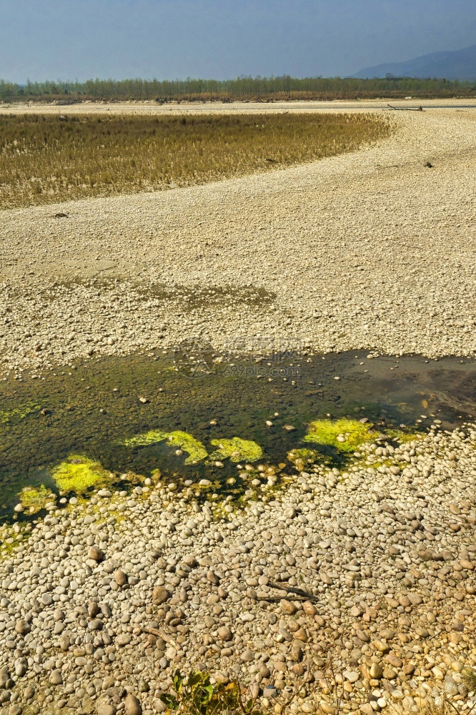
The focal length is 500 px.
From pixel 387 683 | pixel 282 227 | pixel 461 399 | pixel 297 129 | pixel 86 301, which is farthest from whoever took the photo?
pixel 297 129

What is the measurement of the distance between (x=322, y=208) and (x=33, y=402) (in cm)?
1431

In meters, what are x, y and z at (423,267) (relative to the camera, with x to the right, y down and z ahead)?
(5.97, -2.89, 16.12)

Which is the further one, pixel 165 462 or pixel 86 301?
pixel 86 301

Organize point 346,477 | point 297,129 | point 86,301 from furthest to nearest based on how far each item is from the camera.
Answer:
point 297,129 > point 86,301 > point 346,477

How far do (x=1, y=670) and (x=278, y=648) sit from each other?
3051 millimetres

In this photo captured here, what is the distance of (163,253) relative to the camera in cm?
1733

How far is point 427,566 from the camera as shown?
672 centimetres

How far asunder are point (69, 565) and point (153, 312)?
8.19m

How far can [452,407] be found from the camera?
10.2 meters

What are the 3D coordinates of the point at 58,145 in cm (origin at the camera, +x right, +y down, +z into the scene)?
(-1234, -1455, 3441)

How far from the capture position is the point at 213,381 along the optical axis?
10984 mm

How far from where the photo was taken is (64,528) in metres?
7.38

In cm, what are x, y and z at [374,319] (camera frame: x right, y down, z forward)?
(366, -100, 1341)

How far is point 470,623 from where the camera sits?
5.91 metres

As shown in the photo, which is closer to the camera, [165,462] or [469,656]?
[469,656]

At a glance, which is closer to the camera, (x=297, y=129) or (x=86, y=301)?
(x=86, y=301)

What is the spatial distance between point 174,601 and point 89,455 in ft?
11.4

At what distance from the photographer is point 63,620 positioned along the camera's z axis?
6.02 meters

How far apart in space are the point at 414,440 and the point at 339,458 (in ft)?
5.01

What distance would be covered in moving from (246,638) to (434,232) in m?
16.4

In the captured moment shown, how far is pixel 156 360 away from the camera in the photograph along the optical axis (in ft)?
38.6

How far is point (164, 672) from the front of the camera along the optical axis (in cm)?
546
